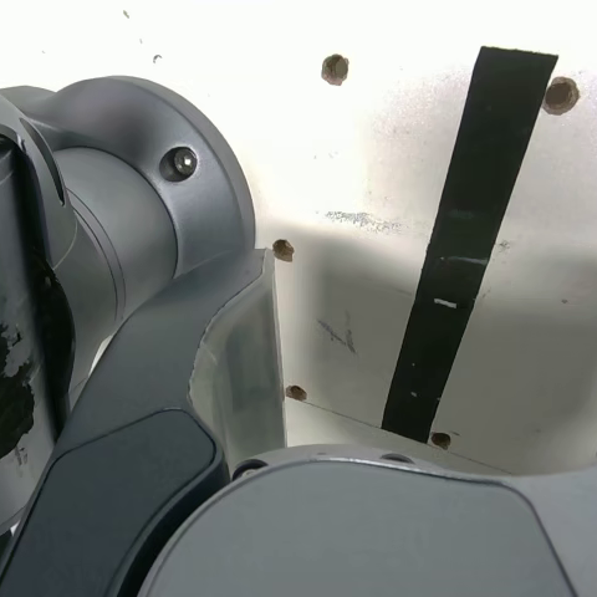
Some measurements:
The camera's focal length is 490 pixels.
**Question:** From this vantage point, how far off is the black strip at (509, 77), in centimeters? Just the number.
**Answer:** 13.4

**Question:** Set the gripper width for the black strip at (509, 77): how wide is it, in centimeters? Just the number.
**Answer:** 1.9

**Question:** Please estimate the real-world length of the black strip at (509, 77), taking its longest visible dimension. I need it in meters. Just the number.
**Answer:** 0.147

